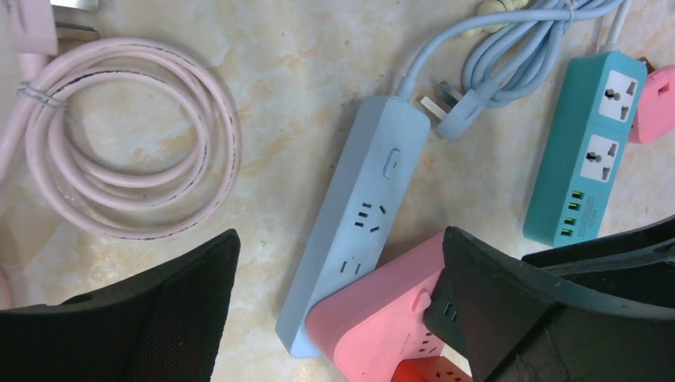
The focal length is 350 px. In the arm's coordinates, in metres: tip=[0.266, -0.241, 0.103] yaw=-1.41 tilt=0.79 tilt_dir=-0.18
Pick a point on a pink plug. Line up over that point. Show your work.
Pink plug: pixel (654, 115)
Where the gripper would land: (301, 202)
Offset right in the image ≈ 0.313 m
Offset up in the image ≈ 0.066 m
Image right, in the arm's axes = (cos(yaw), sin(yaw)) = (cos(-1.41), sin(-1.41)) = (0.160, -0.987)
Image up, in the arm's axes = (-sin(yaw), cos(yaw)) = (0.987, 0.160)
Move = offset right × image right + offset up × image up = 0.313 × (0.160, -0.987) + 0.066 × (0.987, 0.160) = (0.115, -0.298) m
Target = tip + move = (0.266, -0.241) + (0.115, -0.298) = (0.381, -0.539) m
Distance to move = √(0.115² + (-0.298)²) = 0.319 m
Lined up before moving (within 0.02 m)? 0.319 ≥ 0.02, so no
